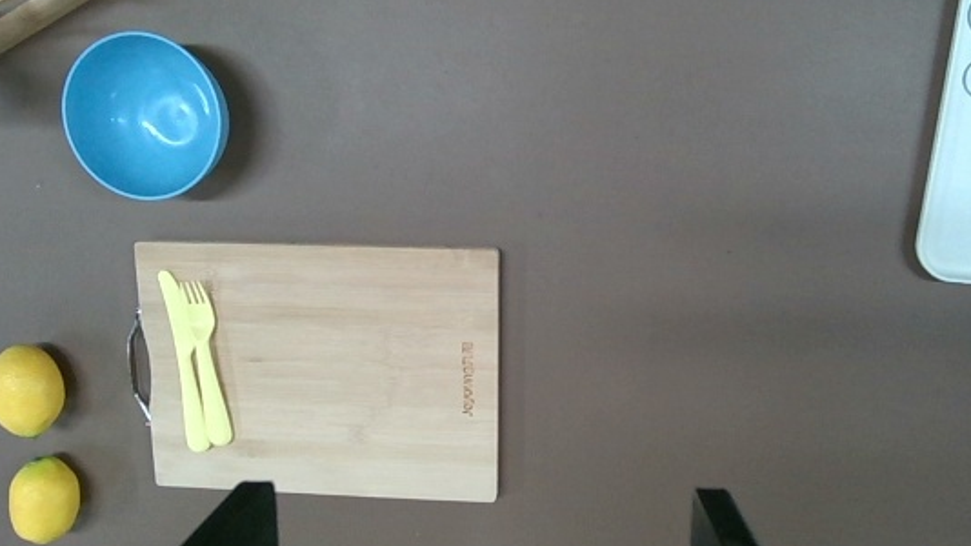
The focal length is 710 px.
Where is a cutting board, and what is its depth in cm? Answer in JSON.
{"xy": [355, 353], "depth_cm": 64.0}
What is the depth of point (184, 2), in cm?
60.3
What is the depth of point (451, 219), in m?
0.62
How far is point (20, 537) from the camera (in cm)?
70.4
